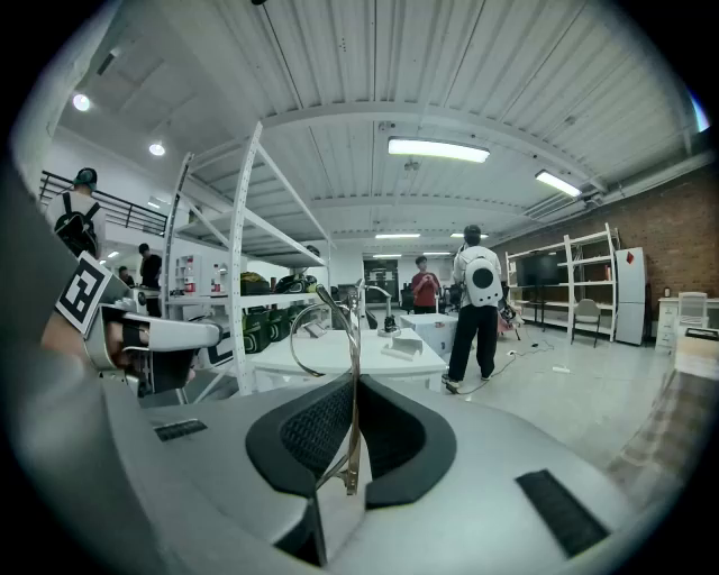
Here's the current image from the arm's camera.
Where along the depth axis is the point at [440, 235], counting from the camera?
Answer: 15.5 ft.
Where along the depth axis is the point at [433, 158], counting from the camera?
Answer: 6.5 ft.
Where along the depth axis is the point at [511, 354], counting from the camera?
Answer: 6.3 ft.
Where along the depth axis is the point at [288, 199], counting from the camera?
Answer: 4.2 ft.
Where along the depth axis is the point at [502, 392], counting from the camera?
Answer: 3.9 ft.
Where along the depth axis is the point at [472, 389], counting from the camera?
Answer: 4.5 ft.
